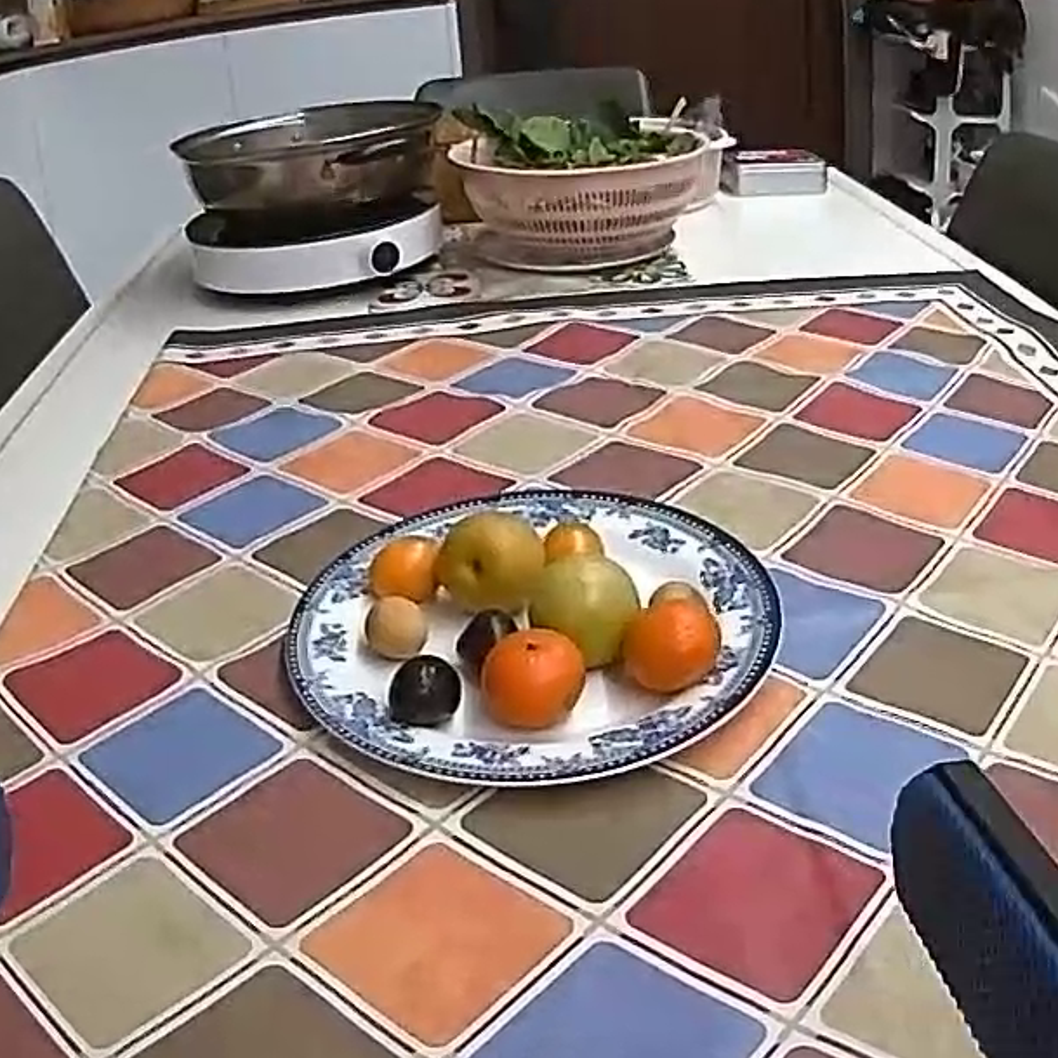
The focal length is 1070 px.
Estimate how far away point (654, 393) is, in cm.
71.0
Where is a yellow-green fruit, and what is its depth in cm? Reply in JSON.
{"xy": [584, 600], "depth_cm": 43.8}
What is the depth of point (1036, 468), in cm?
56.8
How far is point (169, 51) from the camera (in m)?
1.974
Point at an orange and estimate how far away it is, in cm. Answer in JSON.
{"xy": [671, 647], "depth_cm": 41.7}
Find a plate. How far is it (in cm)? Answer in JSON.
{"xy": [614, 732], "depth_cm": 40.6}
